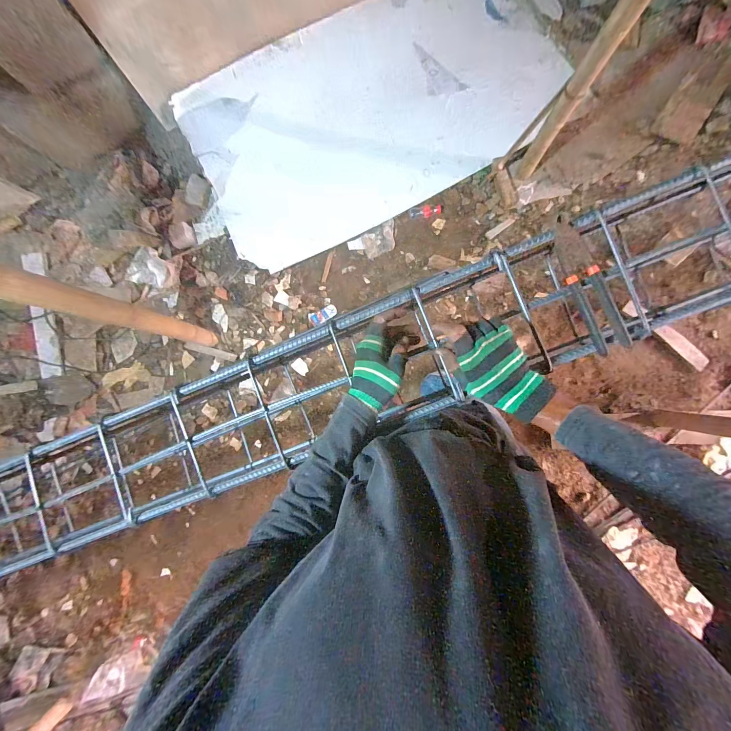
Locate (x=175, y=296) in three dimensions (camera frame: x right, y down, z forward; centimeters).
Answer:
(-97.4, -35.5, 161.0)

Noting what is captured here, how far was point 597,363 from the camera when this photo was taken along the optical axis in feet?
4.41

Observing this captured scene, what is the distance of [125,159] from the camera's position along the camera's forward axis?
1.64 meters

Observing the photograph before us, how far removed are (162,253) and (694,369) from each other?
2444 millimetres

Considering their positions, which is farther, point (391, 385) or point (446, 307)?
point (446, 307)

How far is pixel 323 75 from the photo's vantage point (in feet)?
5.11

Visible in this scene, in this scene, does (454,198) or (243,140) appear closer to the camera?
(454,198)

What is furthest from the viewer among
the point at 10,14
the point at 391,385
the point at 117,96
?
the point at 117,96

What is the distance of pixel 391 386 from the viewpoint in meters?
0.44

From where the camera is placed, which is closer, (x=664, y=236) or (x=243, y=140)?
(x=664, y=236)

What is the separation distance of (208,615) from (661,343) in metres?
1.74

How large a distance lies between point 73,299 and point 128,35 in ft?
3.91

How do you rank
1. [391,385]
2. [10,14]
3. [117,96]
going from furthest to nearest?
[117,96], [10,14], [391,385]

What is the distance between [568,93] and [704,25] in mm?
1016

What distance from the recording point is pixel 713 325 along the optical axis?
128.1cm

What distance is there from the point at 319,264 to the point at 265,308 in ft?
1.11

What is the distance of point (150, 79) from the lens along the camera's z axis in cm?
137.6

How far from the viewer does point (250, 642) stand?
0.23 m

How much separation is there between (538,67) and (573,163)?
1.769ft

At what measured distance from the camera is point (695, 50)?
1.33 meters

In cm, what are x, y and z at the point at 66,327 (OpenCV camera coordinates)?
(-149.9, -19.0, 157.1)

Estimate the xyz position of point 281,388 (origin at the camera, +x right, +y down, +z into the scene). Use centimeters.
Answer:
(-41.6, 11.5, 155.6)

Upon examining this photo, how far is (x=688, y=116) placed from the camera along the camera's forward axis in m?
1.32
